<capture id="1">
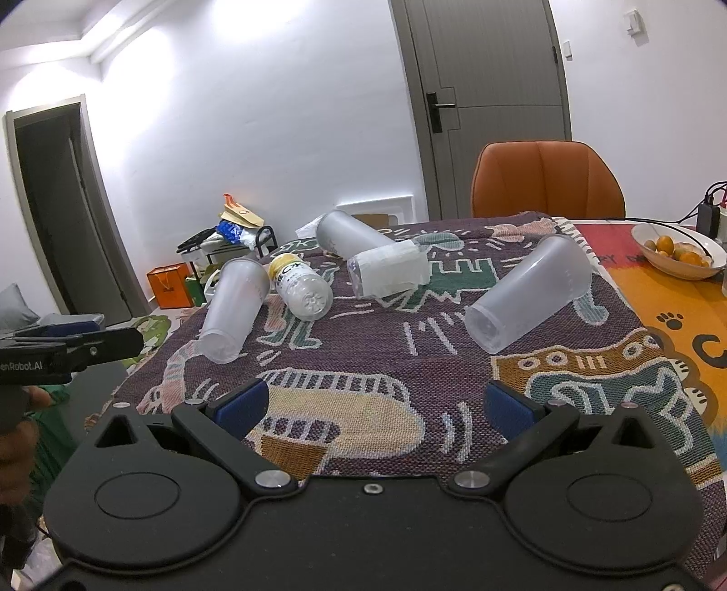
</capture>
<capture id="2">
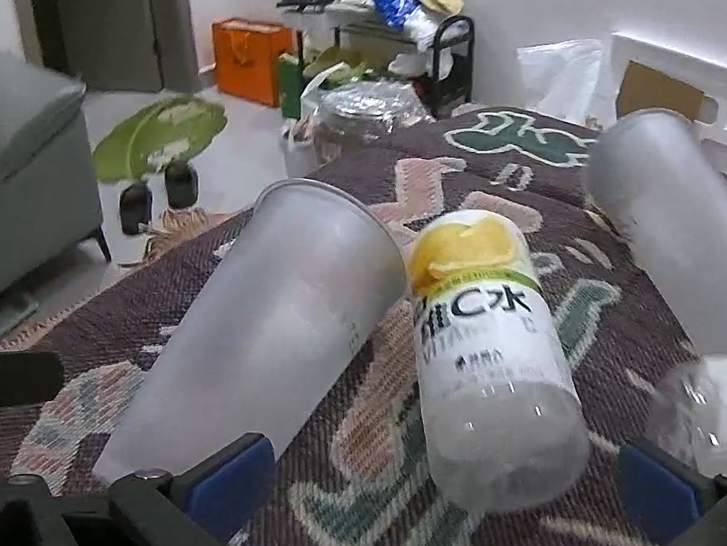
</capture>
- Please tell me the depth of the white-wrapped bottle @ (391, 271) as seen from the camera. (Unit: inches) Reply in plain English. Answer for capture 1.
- The range from the camera to the white-wrapped bottle @ (391, 271) is 17.6 in.
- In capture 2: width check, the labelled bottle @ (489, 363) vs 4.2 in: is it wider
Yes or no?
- no
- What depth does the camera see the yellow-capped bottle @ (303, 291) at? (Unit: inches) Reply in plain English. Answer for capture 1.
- The range from the camera to the yellow-capped bottle @ (303, 291) is 17.3 in.
